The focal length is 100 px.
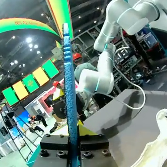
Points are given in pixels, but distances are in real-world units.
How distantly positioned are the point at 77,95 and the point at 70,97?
29.1 cm

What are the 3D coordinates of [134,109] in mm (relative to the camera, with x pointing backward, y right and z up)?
(-564, 327, -161)

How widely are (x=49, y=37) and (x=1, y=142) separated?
23.704 feet

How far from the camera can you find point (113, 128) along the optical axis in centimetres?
54.0

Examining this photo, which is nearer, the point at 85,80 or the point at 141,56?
the point at 85,80

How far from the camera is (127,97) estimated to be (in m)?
0.815

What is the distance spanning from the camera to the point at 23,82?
6436 mm

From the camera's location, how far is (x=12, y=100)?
5.926 meters

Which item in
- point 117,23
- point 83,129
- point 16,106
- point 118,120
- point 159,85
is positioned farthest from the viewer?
point 16,106

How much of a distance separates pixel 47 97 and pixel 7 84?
138.96 inches

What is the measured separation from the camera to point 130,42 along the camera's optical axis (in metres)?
2.419

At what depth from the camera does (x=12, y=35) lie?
3.531 m

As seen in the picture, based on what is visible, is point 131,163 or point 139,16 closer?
point 131,163

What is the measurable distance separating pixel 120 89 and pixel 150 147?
2.590 m

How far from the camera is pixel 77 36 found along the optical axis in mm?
2380

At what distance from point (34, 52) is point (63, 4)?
3575mm

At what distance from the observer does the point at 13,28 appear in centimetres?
305.6

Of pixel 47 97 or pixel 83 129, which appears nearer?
pixel 83 129

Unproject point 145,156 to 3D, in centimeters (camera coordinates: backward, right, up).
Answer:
(-16.4, 16.4, -18.1)

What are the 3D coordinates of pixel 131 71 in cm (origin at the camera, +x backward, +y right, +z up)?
(-253.4, 131.8, 33.8)

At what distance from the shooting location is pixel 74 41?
7.835 feet

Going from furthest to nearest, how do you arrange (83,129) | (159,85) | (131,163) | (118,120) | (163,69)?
(163,69)
(159,85)
(118,120)
(131,163)
(83,129)

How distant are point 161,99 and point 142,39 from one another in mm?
5021
